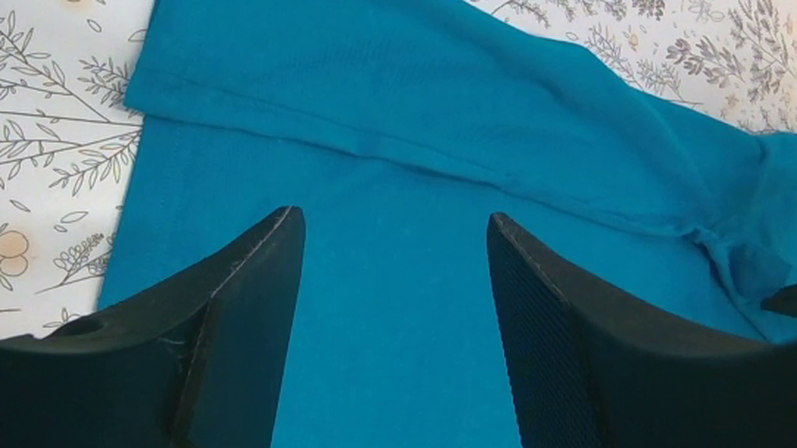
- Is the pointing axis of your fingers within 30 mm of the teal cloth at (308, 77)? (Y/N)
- N.
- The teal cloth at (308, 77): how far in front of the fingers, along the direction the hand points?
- The remaining forward travel before the fingers are even with the teal cloth at (308, 77) is 4.5 in.
